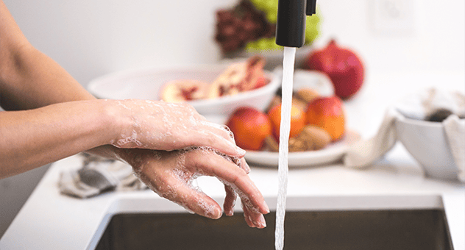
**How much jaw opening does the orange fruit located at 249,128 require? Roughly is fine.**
66 millimetres

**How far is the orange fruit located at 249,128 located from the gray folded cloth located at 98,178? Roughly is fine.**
233 millimetres

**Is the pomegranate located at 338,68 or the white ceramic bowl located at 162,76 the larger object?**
The white ceramic bowl

